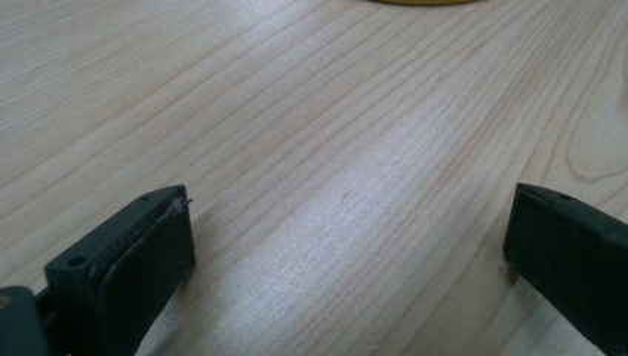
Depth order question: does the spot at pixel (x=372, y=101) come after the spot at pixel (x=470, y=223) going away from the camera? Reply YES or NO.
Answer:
YES.
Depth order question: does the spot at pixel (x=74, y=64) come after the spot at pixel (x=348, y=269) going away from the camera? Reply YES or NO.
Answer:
YES.
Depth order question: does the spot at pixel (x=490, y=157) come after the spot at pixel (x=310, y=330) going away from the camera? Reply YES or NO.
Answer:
YES.
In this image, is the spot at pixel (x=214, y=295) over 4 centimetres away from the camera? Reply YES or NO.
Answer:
YES.
